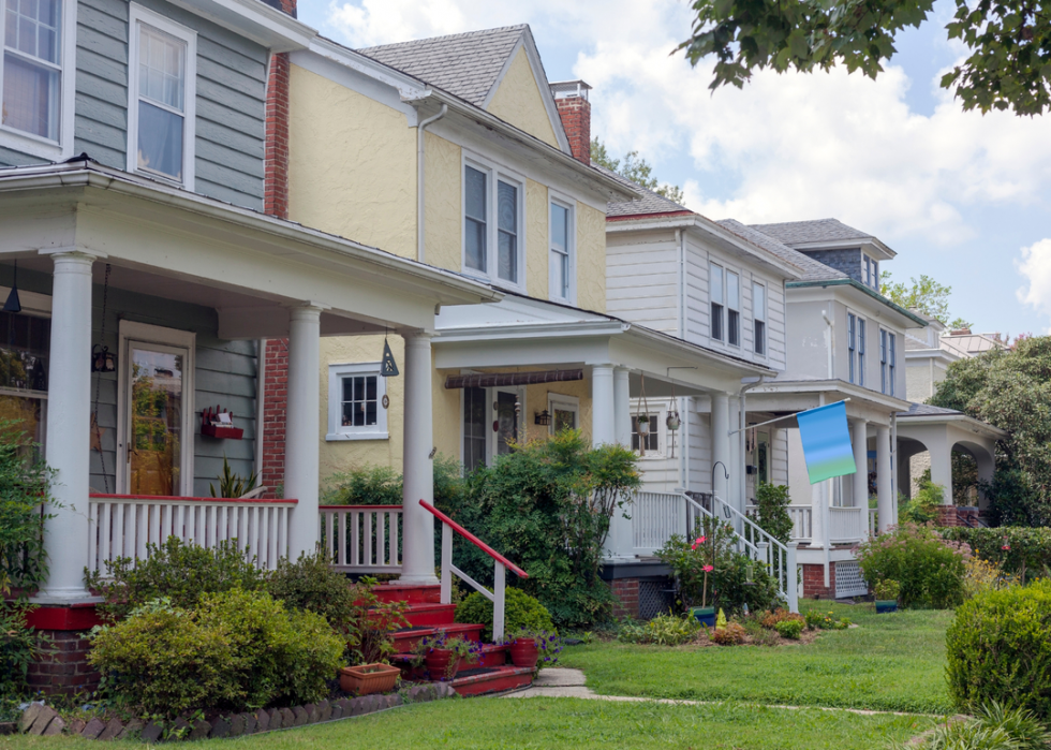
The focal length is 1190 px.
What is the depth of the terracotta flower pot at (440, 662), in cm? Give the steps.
Opposite edges: (424, 660), (461, 660)
Real size ≈ 32.6 cm
Size in pixels = 461 − 424 = 37 px
Depth = focal length × real size ÷ size in pixels = 1190 × 32.6 ÷ 37 = 1048.5 cm
